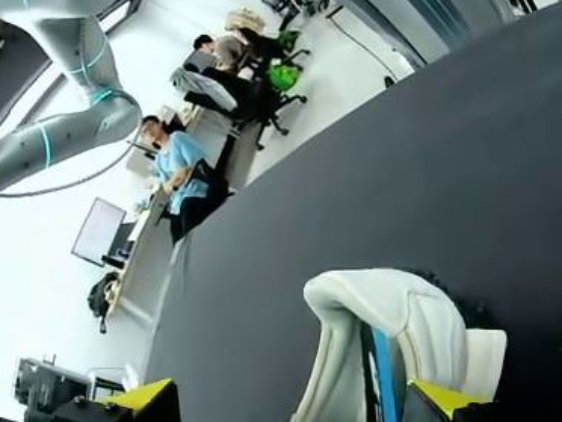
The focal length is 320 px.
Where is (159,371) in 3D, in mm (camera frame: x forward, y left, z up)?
(611, 278, -346)

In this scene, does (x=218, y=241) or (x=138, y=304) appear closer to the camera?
(x=218, y=241)

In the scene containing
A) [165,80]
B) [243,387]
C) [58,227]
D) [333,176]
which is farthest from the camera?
[165,80]

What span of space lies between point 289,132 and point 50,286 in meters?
2.58

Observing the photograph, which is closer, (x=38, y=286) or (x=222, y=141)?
(x=38, y=286)

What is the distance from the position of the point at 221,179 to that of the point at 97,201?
139.5cm

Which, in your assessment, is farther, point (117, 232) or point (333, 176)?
point (117, 232)

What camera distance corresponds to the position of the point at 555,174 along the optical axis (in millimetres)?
166

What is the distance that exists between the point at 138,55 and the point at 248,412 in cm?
451.6

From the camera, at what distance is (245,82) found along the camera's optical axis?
2.70 m

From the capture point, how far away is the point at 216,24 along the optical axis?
4.60m

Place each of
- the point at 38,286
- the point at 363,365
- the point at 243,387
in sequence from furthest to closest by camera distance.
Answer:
the point at 38,286 > the point at 243,387 > the point at 363,365

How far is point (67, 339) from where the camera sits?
2205 mm

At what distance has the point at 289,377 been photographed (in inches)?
11.37

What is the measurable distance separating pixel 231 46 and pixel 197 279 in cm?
335.5

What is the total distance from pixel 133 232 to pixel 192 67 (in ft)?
4.94

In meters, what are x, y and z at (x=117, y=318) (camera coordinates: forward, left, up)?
(2.551, 1.532, -0.929)

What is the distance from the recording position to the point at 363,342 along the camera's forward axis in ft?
0.52

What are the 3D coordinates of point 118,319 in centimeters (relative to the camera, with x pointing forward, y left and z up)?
(255.6, 152.0, -94.5)

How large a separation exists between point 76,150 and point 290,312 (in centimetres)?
53.5

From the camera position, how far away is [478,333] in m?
0.15

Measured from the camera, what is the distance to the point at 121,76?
342.1 cm

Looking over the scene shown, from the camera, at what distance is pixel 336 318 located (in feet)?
0.51
